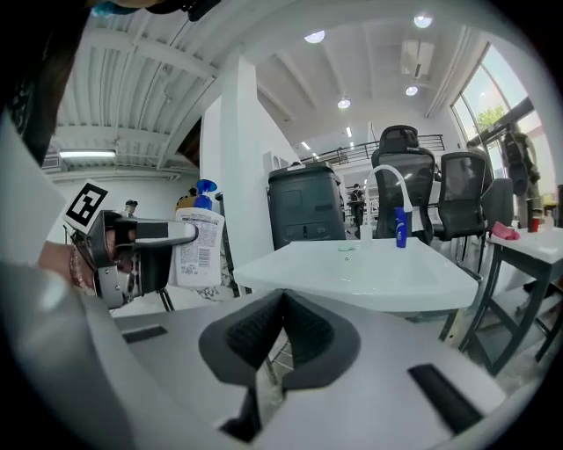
[INFO] nearest pick (the spot at (259, 259), the spot at (342, 157)): The spot at (259, 259)
[INFO] depth reading for the spot at (198, 139): 2.115 m
[INFO] dist the spot at (198, 139) to the spot at (385, 184): 3.088 m
